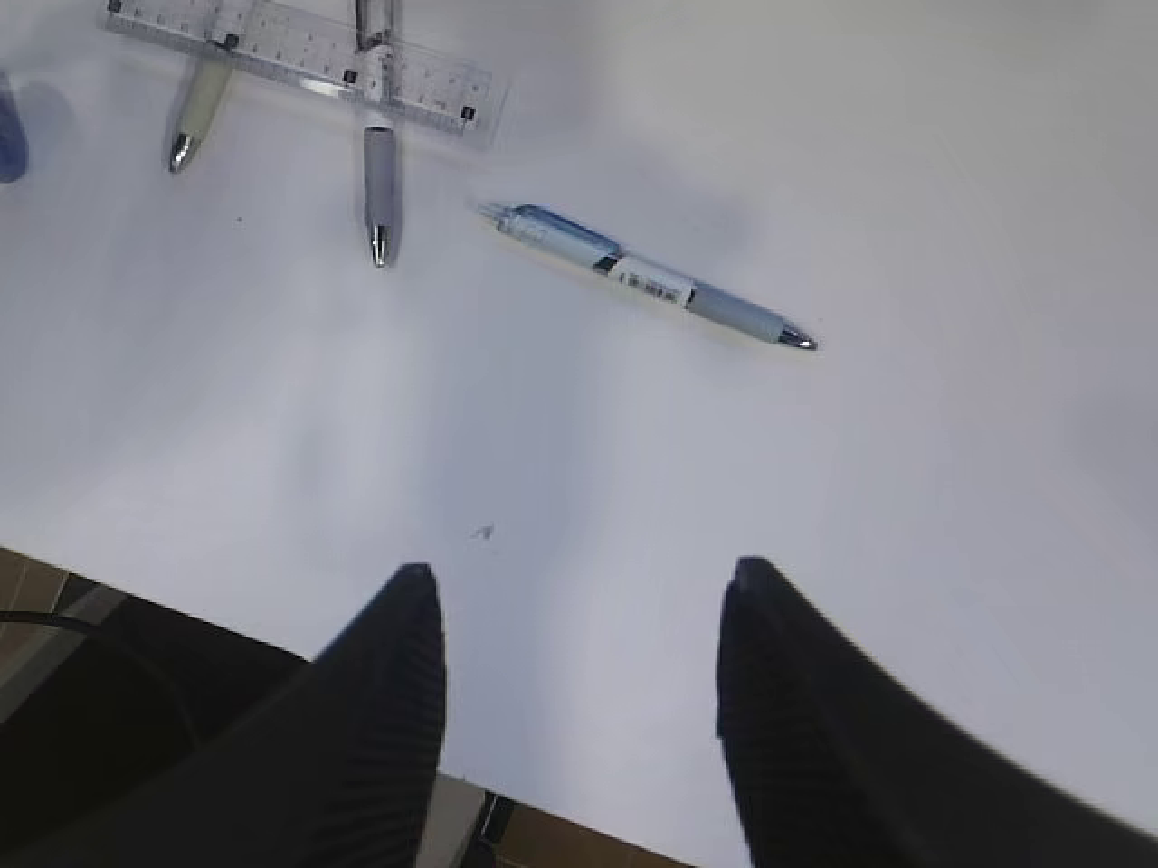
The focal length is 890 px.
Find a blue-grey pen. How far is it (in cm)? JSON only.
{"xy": [532, 225], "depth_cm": 35.8}
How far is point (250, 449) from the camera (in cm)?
36.6
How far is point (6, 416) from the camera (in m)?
0.368
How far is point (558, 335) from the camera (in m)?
0.366
